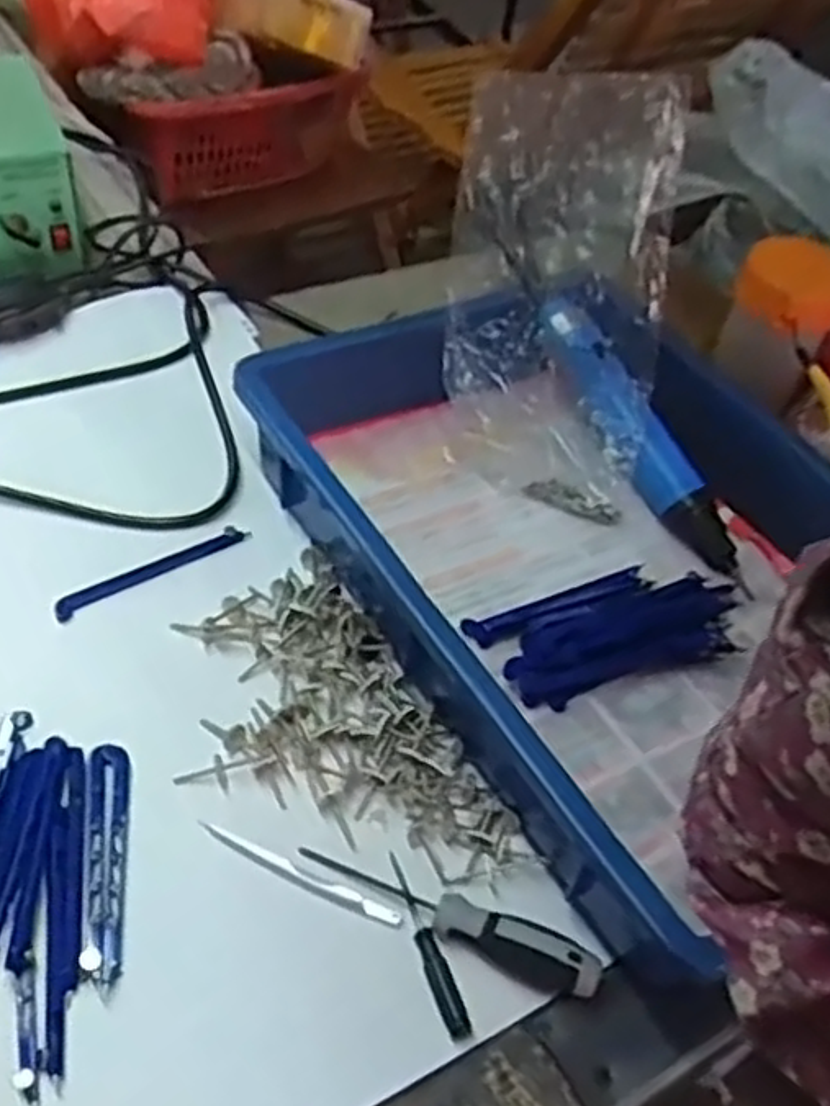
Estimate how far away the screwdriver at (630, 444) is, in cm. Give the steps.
Opposite edges: (548, 299), (743, 591)
Real span across the line of sight: about 22.8 cm
Span in the image = sqrt((743 - 548)^2 + (591 - 299)^2) = 351 px
Focal length: about 1030 px
Depth = focal length * real span / span in the image = 1030 * 22.8 / 351 = 66.9 cm
